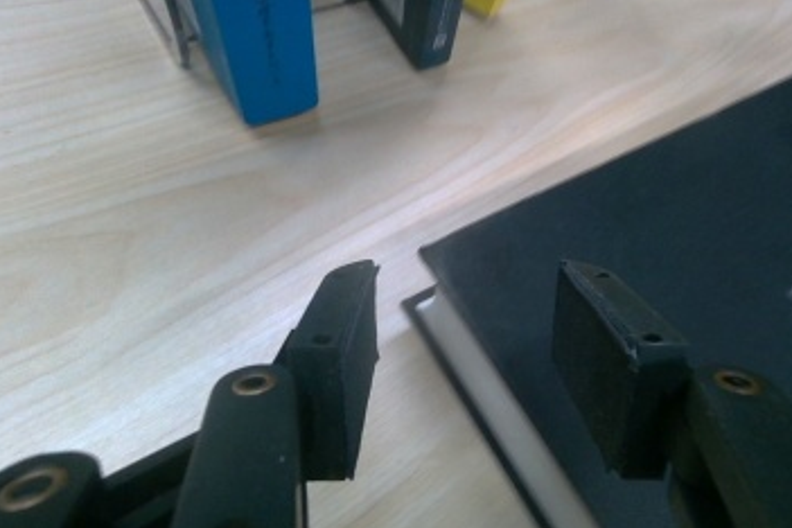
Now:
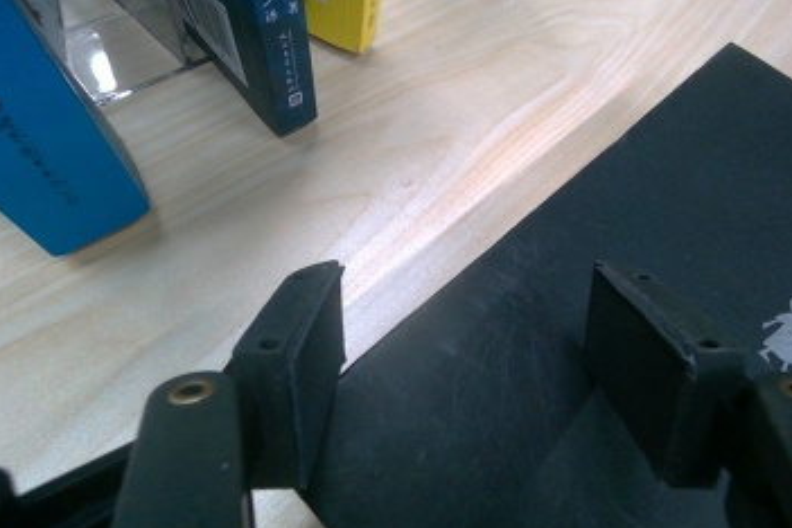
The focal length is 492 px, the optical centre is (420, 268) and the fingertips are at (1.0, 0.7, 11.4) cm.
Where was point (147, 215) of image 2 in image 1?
[313, 109]
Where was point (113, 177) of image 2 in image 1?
[308, 70]
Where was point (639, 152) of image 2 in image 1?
[706, 138]
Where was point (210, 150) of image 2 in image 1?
[361, 70]
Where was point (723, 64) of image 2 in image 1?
out of view
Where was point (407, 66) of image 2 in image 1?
[525, 35]
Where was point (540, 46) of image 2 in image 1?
[641, 38]
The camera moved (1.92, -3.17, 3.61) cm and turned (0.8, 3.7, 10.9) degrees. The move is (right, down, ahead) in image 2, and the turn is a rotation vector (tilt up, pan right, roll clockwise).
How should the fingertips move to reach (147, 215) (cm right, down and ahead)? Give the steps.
Match in image 1: (313, 109)
Lens distortion: small
With the camera's turn undone = (313, 109) rotated by (-0.8, -3.7, -10.9) degrees = (252, 140)
Shift in x = 252 - 147 = 105 px
Pixels from centre = 252 - 420 = -168 px
Depth = (focal length · move right - pixels from centre · move ahead) / shift = (492 · 1.92 - (-168) · 3.61) / 105 = (944.64 - (-606.48)) / 105 = 1551.12 / 105 = 14.8 cm
Right of the camera = (x - centre x) · depth / focal length = (147 - 420) · 14.8 / 492 = -8.2 cm
Down from the camera = (y - centre y) · depth / focal length = (215 - 268) · 14.8 / 492 = -1.6 cm
From the fingertips = (right, down, depth) - fingertips = (-8.2, -1.6, 14.8) - (1.0, 0.7, 11.4) = (-9.2, -2.3, 3.4) cm
Between the fingers? no
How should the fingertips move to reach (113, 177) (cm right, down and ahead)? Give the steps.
Match in image 1: (308, 70)
Lens distortion: small
With the camera's turn undone = (308, 70) rotated by (-0.8, -3.7, -10.9) degrees = (239, 102)
Shift in x = 239 - 113 = 126 px
Pixels from centre = 239 - 420 = -181 px
Depth = (focal length · move right - pixels from centre · move ahead) / shift = (492 · 1.92 - (-181) · 3.61) / 126 = (944.64 - (-653.41)) / 126 = 1598.05 / 126 = 12.7 cm
Right of the camera = (x - centre x) · depth / focal length = (113 - 420) · 12.7 / 492 = -7.9 cm
Down from the camera = (y - centre y) · depth / focal length = (177 - 268) · 12.7 / 492 = -2.3 cm
From the fingertips = (right, down, depth) - fingertips = (-7.9, -2.3, 12.7) - (1.0, 0.7, 11.4) = (-8.9, -3.0, 1.3) cm
Between the fingers? no
